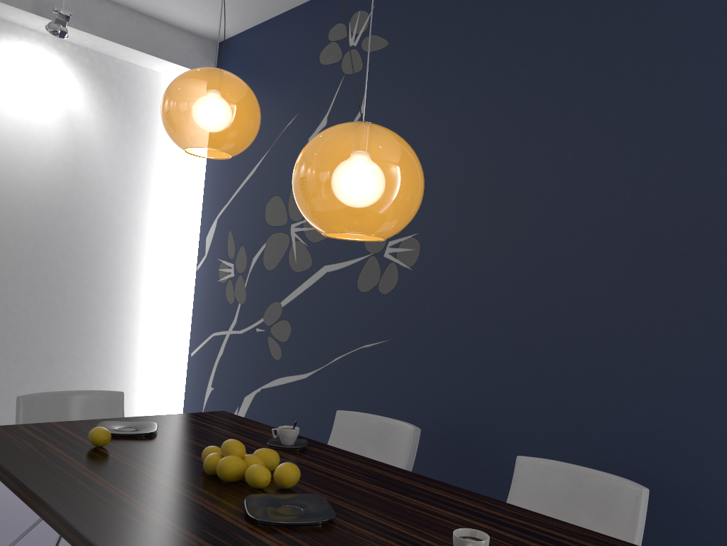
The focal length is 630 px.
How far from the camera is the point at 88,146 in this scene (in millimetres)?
4982

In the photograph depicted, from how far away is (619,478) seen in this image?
226cm

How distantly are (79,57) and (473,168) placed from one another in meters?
3.41

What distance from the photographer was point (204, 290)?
5193 millimetres

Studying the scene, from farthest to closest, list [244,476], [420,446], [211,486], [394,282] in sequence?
1. [394,282]
2. [420,446]
3. [244,476]
4. [211,486]

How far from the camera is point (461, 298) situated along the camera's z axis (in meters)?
3.31

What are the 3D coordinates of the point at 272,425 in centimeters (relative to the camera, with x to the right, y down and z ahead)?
(-63, 106, 437)

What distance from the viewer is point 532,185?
3.07 meters

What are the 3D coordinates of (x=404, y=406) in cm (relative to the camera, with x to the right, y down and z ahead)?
(23, 74, 352)

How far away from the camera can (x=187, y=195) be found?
5.59m

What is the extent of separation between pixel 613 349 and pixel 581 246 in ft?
1.57

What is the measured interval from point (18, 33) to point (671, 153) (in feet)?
14.7

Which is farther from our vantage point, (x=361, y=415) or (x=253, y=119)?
(x=361, y=415)

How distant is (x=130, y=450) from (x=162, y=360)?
339 cm

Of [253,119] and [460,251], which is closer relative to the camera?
[253,119]

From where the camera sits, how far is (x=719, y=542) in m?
2.35

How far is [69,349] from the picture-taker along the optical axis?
491 centimetres

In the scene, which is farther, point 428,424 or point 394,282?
point 394,282

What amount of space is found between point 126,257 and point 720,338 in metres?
4.36

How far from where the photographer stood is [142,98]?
5281 millimetres

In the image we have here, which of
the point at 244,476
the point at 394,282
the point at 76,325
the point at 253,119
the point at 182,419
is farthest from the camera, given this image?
the point at 76,325

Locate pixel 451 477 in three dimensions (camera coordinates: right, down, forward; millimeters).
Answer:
(455, 1052, 3244)

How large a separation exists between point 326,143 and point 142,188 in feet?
13.6
